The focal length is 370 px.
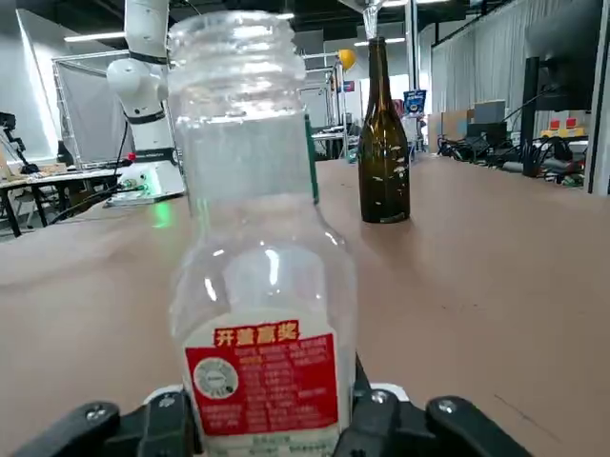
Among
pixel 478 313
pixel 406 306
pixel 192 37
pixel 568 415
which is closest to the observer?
pixel 192 37

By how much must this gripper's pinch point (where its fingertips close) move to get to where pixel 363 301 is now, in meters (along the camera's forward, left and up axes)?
(0.209, -0.065, -0.016)

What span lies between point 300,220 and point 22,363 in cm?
34.2

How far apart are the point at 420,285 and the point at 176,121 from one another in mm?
334

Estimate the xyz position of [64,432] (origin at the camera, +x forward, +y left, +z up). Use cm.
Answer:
(9.1, 6.0, -5.1)

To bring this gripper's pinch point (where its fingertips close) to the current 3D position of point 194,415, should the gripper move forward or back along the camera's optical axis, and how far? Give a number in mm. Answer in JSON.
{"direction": "back", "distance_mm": 50}

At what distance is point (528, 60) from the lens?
1253mm

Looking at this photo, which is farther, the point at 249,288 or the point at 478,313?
the point at 478,313

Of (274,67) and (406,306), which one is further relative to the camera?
(406,306)

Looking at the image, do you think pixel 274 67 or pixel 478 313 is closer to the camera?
pixel 274 67

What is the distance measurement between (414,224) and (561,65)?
1.025 meters

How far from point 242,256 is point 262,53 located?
5.6cm

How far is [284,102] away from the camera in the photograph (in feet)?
0.341

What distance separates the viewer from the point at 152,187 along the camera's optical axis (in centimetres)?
107.4

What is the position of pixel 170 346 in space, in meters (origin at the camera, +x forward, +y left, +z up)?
(0.321, 0.119, -0.101)

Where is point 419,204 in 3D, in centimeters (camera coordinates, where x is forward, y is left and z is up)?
(73.0, -22.5, 5.1)

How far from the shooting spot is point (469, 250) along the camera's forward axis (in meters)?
0.466

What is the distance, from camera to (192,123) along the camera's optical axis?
0.328 ft

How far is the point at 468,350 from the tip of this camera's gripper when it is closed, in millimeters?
177

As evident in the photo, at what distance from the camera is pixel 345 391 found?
0.359 feet

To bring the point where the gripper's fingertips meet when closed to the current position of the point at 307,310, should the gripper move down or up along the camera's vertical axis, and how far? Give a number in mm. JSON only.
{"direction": "up", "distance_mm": 33}

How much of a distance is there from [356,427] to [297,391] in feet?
0.070

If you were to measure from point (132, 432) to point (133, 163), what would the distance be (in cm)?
113.7

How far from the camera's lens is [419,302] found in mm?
351

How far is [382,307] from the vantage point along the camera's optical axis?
0.350 m

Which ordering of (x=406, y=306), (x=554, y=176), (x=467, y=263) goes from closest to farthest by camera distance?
(x=406, y=306) → (x=467, y=263) → (x=554, y=176)

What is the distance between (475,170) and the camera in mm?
1061
